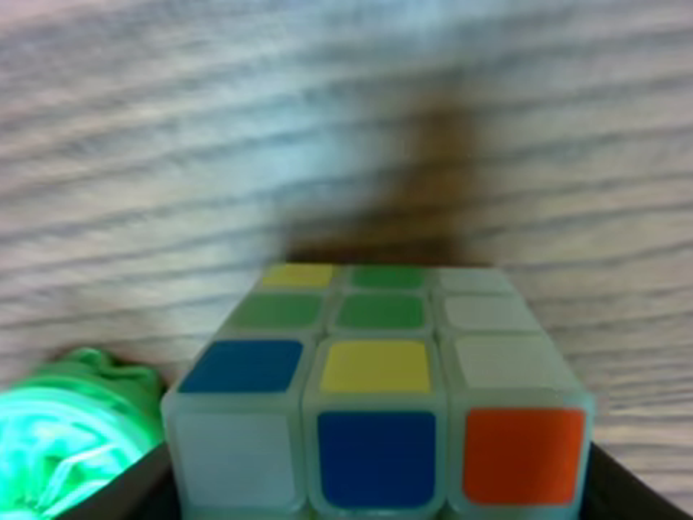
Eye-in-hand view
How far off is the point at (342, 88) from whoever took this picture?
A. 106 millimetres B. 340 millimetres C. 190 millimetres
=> A
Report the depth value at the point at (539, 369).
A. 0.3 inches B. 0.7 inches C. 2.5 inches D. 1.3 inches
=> C
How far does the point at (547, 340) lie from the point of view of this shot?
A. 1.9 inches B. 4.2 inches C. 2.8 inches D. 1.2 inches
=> C
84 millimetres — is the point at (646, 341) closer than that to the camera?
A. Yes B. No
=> B
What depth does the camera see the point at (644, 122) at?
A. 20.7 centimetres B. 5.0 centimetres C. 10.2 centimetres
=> C
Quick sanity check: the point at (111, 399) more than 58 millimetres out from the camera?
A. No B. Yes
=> B
